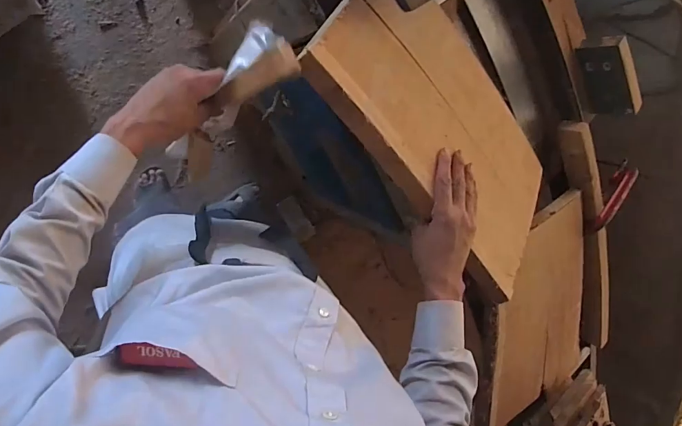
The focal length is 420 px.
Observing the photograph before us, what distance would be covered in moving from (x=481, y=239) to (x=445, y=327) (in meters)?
0.154

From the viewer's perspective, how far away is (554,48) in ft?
2.455

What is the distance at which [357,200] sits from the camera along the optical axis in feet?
3.447

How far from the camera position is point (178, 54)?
50.73 inches

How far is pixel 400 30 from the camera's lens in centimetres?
55.2

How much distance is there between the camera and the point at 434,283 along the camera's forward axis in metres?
0.541

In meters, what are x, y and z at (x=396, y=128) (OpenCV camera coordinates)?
(0.071, -0.103, 0.519)

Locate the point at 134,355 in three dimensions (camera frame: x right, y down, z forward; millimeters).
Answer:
(-135, 102, 254)

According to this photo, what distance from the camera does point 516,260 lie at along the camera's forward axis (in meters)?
0.706

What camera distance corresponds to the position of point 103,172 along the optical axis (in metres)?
0.383

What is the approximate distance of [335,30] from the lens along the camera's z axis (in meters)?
0.467

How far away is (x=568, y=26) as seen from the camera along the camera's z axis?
87.5cm

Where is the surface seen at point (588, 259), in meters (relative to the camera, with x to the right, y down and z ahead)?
(0.638, 0.133, 0.939)

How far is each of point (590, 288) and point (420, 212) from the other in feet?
2.502
